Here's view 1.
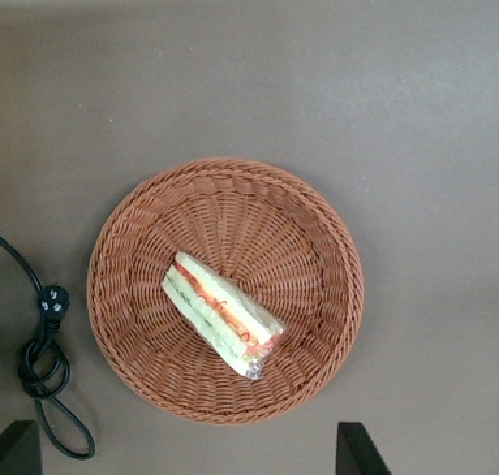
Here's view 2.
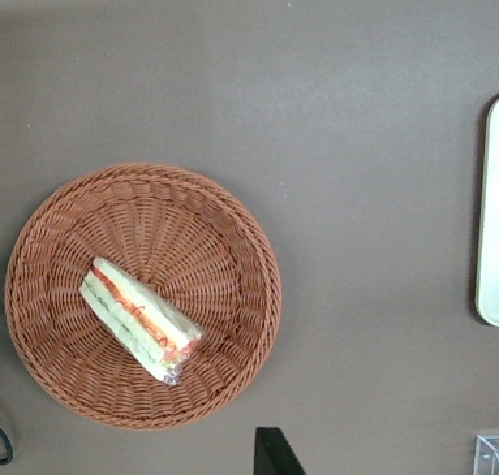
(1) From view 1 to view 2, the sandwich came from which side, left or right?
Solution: Right
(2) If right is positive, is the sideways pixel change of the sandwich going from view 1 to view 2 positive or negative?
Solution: Negative
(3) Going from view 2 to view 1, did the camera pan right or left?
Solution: Left
